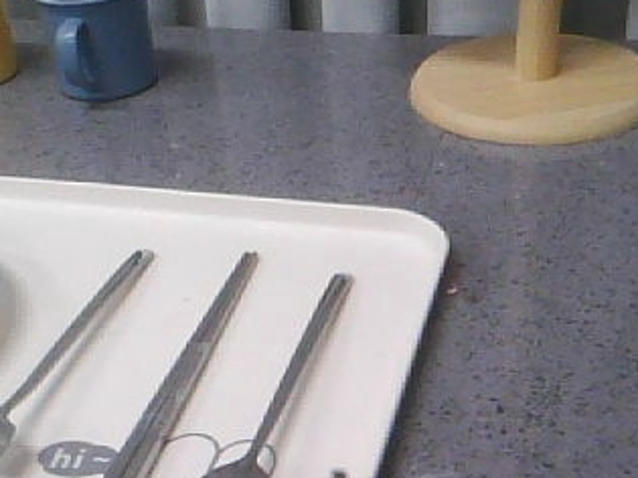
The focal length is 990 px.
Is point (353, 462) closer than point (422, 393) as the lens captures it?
Yes

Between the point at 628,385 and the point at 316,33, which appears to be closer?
the point at 628,385

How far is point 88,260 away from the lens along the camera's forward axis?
479mm

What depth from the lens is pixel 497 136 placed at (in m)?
0.566

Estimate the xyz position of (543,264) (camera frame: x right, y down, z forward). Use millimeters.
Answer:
(103, 12, 458)

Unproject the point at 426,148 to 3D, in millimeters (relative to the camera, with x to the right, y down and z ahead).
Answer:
(60, -50, 566)

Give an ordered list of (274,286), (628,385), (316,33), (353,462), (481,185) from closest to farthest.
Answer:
(353,462) < (628,385) < (274,286) < (481,185) < (316,33)

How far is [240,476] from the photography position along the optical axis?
331 millimetres

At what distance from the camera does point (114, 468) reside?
1.156 ft

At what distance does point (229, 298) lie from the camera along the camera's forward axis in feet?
1.449

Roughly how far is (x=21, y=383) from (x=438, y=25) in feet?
1.469

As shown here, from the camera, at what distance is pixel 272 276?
459 mm

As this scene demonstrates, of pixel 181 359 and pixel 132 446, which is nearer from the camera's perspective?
pixel 132 446

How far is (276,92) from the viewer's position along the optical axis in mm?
645

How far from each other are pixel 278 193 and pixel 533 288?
0.155 metres

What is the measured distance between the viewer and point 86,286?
1.504 ft

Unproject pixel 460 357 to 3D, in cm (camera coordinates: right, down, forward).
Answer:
(5.8, 4.8, 40.3)

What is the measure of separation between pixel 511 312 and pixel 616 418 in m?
0.075

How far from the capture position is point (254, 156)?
0.568m

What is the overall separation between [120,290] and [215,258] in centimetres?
4.8

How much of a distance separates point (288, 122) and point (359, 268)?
0.566 ft

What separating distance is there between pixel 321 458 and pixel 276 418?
0.024 metres

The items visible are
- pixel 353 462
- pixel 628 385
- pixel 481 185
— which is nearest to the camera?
pixel 353 462
